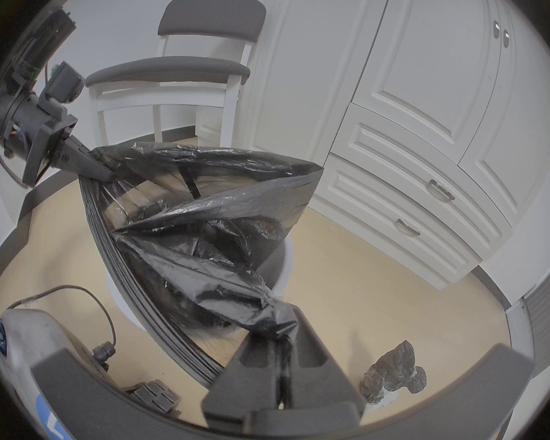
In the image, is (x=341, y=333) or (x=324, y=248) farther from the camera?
(x=324, y=248)

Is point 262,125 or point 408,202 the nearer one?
point 408,202

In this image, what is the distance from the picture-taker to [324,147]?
52.9cm

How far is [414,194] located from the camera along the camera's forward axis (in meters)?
0.415

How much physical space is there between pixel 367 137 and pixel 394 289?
1.785 feet

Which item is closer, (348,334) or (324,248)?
(348,334)

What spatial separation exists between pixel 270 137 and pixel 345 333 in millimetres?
734

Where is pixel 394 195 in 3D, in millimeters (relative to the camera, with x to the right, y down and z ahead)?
(414, -89, 465)

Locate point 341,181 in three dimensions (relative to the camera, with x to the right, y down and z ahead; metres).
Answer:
(0.247, -0.146, 0.558)

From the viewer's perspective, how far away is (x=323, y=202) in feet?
2.139

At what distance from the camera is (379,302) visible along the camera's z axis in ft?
1.371

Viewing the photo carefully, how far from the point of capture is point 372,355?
0.292 m

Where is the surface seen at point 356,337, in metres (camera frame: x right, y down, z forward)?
(0.216, 0.313, 0.327)

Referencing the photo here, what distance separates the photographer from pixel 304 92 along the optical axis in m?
0.461

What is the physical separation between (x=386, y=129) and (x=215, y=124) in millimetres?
777

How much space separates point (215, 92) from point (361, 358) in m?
0.700

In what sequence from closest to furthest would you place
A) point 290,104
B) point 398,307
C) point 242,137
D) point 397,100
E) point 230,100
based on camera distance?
point 230,100 < point 397,100 < point 398,307 < point 290,104 < point 242,137

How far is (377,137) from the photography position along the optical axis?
40.9 cm

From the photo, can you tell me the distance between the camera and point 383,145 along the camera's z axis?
1.340 feet

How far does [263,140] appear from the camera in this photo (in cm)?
64.8

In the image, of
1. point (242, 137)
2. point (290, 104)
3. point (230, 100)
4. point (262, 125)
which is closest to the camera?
point (230, 100)

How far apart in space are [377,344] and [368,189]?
0.502 metres

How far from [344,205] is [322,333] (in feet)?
1.513
